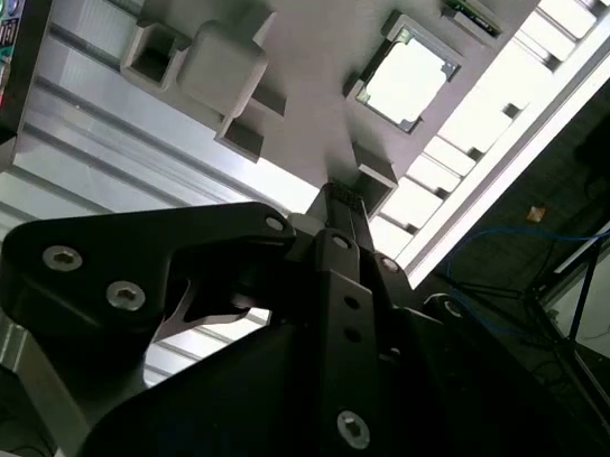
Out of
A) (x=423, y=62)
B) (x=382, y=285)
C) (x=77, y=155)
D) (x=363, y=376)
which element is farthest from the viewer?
(x=77, y=155)

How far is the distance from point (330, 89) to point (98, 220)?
25.3cm

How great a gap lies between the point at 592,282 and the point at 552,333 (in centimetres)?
22.1

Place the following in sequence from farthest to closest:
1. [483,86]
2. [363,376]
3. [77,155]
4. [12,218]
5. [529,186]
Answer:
[529,186] → [12,218] → [77,155] → [483,86] → [363,376]

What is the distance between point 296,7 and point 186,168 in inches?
5.67

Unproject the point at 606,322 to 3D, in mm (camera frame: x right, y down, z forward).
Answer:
(914, 285, 1334)

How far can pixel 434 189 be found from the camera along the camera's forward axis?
36.4cm

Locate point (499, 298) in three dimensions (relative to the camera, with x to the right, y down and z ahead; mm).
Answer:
(631, 228, 1434)

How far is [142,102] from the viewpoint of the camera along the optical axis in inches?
12.73

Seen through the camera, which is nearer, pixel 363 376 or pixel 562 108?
pixel 363 376

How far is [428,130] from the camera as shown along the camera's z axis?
331mm

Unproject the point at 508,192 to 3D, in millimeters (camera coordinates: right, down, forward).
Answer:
(572, -102, 1251)

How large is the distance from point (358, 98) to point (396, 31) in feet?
0.154

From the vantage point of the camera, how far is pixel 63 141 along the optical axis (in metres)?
0.339

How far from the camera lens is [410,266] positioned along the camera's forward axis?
40.1 cm

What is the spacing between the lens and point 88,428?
64 mm

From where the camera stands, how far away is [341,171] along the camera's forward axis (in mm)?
348

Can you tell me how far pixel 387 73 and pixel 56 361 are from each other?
0.274 m

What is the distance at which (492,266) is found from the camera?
138.1 cm

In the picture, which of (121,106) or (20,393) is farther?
(121,106)

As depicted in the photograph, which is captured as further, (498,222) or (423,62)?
(498,222)

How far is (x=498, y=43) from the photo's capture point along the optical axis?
27.9 centimetres
